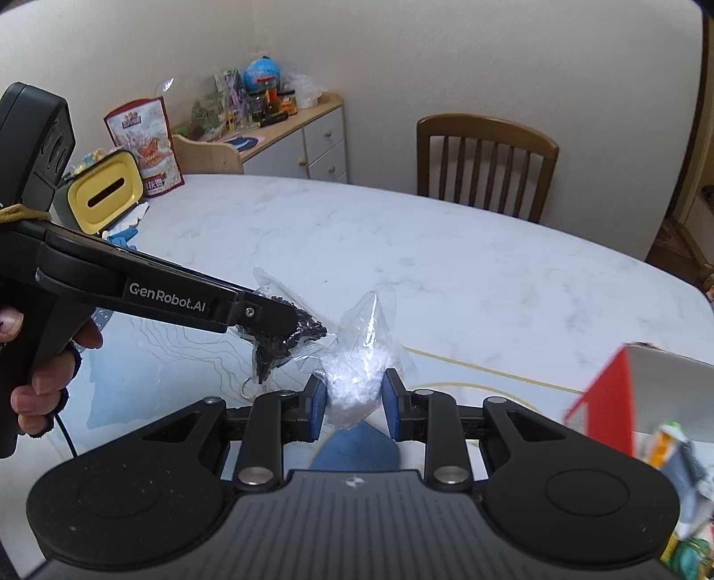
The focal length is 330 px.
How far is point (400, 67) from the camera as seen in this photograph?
35.25 inches

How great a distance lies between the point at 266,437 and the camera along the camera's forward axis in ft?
0.231

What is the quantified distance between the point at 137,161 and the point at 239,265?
1.415ft

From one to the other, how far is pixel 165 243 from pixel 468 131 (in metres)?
0.865

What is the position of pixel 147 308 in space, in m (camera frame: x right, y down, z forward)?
(-0.074, 0.003, 0.103)

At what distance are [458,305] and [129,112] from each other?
28.80 inches

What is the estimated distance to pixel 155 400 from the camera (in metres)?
0.287

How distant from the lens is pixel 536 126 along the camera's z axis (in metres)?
0.858

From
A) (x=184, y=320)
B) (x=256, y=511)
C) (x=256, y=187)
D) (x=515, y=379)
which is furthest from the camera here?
(x=256, y=187)

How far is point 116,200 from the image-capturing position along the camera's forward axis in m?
0.544

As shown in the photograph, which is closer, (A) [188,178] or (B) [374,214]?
(B) [374,214]

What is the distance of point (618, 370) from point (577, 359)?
13.1cm

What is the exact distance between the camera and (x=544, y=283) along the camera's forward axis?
375mm

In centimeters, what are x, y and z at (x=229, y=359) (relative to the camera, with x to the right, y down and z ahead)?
(-12.8, 6.3, 32.3)

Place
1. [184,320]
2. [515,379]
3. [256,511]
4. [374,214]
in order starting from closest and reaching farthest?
[256,511] → [184,320] → [515,379] → [374,214]

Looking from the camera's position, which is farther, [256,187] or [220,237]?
[256,187]

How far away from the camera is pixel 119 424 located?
0.264 meters

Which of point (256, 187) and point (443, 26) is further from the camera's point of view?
point (443, 26)

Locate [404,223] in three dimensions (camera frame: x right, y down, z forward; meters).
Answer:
(0.074, -0.109, 0.478)

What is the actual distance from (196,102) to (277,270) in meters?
0.715

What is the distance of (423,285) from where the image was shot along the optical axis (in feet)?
1.264

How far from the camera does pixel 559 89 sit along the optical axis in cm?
73.9

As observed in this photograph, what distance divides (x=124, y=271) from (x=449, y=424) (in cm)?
11.1
